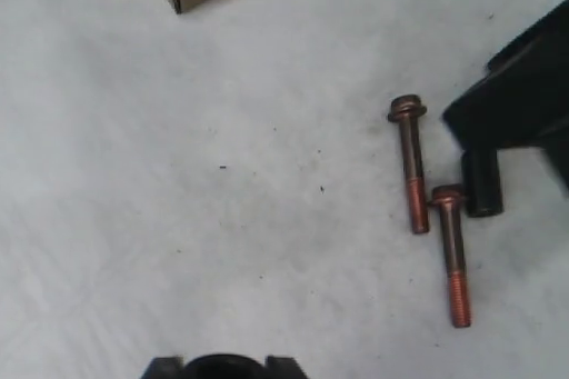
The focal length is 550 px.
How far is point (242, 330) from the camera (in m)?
0.29
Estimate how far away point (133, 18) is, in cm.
31.2
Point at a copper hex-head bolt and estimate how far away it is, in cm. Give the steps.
Location: (406, 109)
Opposite edges: (406, 95), (410, 221)
Size in pixels = √((410 - 406)² + (221 - 95)²) = 126 px
True size ≈ 6.7 cm
Distance = focal length × true size / size in pixels = 550 × 6.7 / 126 = 29.2 cm
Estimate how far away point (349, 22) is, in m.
0.32
